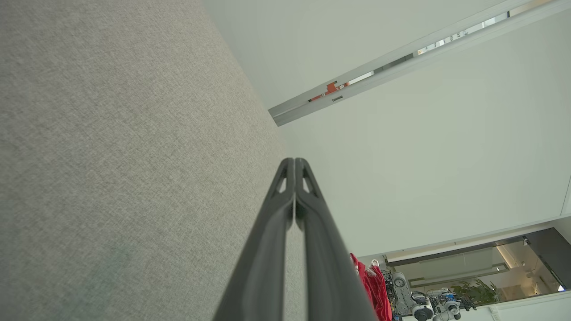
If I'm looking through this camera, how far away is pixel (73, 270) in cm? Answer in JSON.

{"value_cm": 12.0}

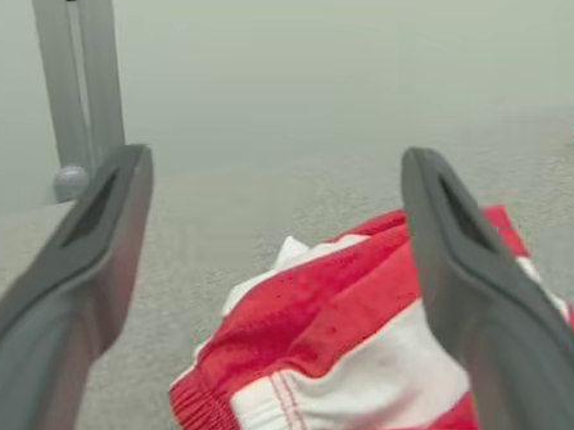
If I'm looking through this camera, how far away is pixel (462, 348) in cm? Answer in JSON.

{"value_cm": 8.8}

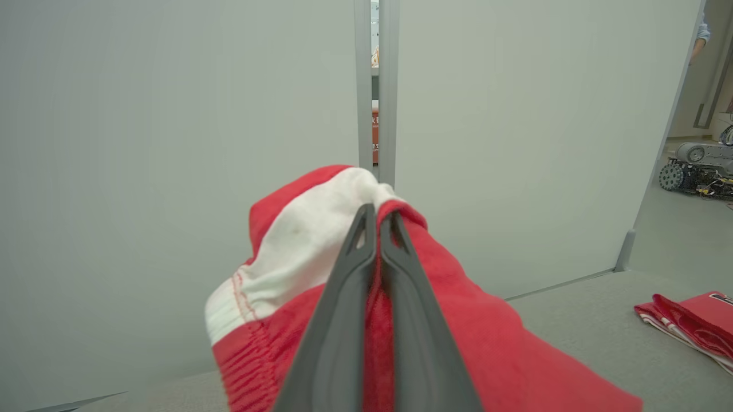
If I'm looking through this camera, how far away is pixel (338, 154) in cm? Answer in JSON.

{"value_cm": 59.5}

